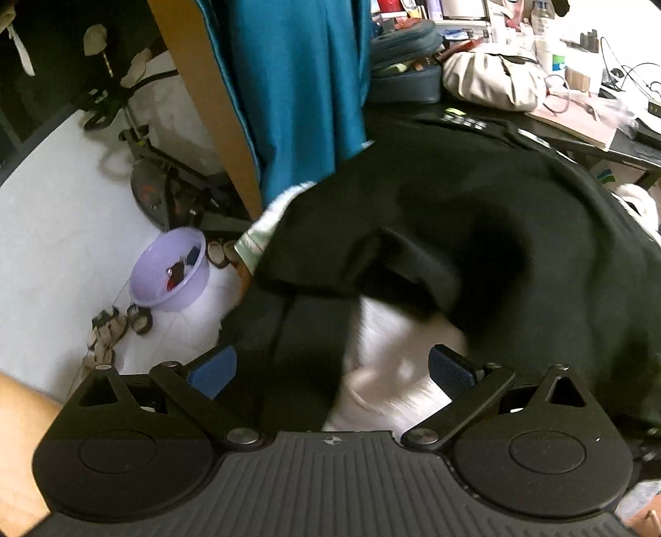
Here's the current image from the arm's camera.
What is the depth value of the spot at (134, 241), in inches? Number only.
57.4
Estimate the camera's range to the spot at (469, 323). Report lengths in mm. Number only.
157
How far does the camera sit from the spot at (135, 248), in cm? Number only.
148.0
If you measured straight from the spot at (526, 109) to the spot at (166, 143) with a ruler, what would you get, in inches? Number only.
51.0
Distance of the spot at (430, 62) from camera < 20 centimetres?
No.
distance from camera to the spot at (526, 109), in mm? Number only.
404
